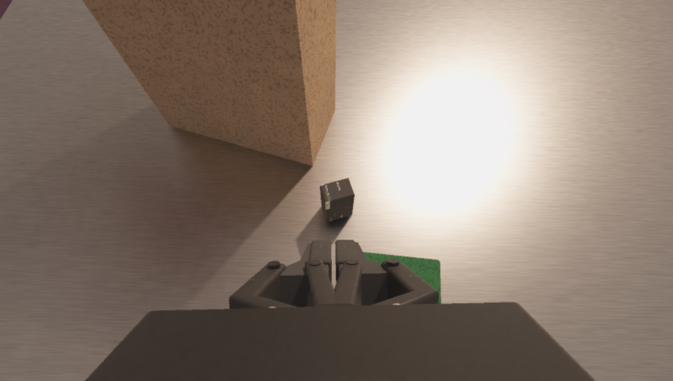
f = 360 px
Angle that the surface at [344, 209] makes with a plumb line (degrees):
0
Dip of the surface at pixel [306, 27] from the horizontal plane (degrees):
90
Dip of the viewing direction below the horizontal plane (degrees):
64
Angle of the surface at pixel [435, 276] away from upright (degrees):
89
